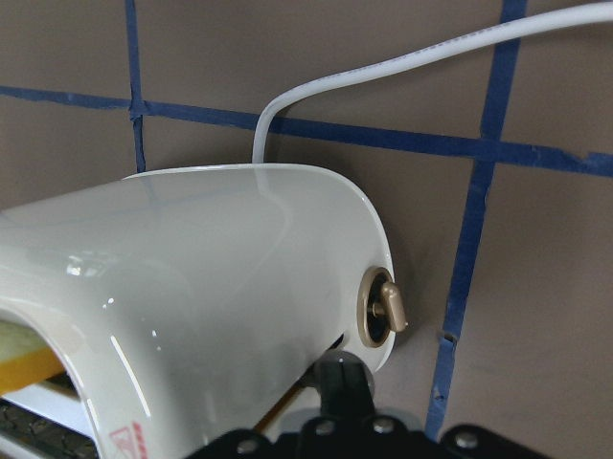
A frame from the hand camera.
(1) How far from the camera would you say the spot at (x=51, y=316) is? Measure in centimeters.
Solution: 13.8
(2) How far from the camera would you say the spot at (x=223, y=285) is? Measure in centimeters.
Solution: 15.1
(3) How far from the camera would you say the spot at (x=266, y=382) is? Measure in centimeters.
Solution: 15.1
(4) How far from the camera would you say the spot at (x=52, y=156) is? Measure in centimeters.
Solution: 39.3
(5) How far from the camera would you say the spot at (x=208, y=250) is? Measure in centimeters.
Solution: 15.8
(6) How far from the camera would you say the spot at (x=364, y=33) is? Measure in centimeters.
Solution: 22.7
